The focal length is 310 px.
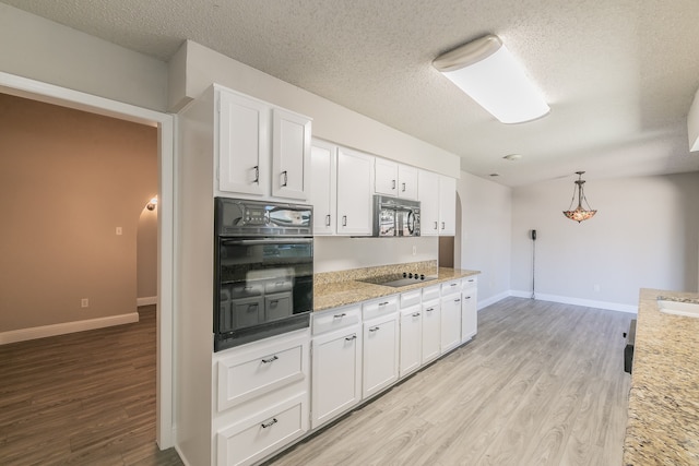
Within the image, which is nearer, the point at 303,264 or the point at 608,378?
the point at 303,264

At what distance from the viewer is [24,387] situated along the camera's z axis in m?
2.86

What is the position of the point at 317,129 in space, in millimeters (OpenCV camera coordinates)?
(-281, -905, 2723)

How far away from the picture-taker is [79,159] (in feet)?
14.4

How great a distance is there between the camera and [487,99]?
2.53 m

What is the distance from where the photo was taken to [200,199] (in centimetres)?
193

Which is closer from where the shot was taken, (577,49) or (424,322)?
(577,49)

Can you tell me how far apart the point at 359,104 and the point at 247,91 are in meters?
1.06

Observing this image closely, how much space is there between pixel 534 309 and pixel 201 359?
6455 millimetres

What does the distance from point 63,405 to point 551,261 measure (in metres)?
8.32

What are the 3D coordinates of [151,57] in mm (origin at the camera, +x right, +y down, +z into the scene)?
(-1387, -1230, 2184)

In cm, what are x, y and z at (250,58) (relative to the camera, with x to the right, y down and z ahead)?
(-69, -122, 218)

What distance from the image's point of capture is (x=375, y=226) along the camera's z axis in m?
3.21

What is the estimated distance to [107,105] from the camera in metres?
2.00

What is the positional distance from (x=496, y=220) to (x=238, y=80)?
6.28 m

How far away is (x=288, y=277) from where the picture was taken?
2.06 metres

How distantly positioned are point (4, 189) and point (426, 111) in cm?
519

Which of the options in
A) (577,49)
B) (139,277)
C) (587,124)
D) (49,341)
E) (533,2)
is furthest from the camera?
(139,277)

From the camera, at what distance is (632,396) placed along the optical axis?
3.30ft

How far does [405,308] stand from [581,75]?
2388 mm

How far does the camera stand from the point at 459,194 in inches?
220

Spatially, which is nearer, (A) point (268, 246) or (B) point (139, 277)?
(A) point (268, 246)

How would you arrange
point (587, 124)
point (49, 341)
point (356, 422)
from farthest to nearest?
point (49, 341), point (587, 124), point (356, 422)
